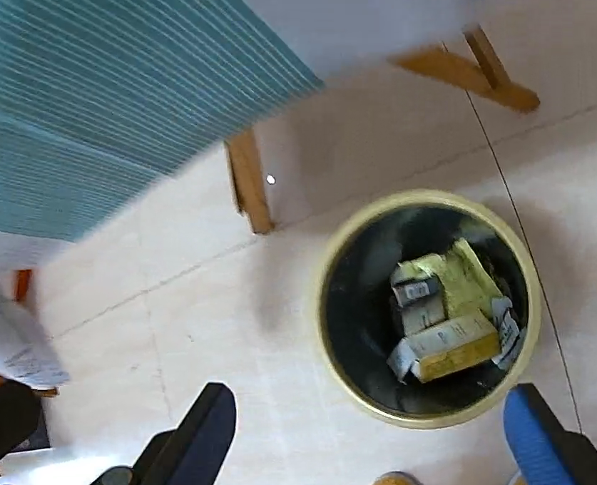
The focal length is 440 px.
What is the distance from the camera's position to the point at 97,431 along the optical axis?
100.5cm

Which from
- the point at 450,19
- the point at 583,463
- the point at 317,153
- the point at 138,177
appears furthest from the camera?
the point at 317,153

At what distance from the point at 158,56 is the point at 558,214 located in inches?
22.97

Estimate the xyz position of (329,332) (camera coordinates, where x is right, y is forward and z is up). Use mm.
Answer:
(33, 465, -97)

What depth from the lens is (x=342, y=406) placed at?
67.9cm

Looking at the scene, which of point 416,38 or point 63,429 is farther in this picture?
point 63,429

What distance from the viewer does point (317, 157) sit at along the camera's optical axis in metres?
0.766

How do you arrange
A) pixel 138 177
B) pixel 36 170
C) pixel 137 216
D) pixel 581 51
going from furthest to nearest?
pixel 137 216, pixel 581 51, pixel 138 177, pixel 36 170

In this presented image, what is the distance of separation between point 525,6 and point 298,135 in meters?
0.481

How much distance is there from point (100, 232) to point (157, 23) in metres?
1.042

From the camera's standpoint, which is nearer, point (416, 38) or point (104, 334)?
point (416, 38)

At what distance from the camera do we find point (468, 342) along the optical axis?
50.2cm

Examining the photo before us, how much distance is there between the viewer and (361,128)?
73.2 cm

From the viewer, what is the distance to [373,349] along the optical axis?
53.4 cm

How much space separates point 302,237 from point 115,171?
540mm

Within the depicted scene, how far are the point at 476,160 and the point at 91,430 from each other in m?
1.129

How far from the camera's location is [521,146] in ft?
1.941

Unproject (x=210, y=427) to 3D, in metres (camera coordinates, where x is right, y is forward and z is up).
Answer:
(-0.024, 0.103, -0.047)

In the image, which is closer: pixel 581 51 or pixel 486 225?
pixel 486 225

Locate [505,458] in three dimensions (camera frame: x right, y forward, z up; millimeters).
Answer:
(299, 537, -321)

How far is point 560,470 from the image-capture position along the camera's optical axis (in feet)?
0.239

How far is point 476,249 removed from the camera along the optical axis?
0.528m

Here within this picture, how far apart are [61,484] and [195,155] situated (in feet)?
4.551
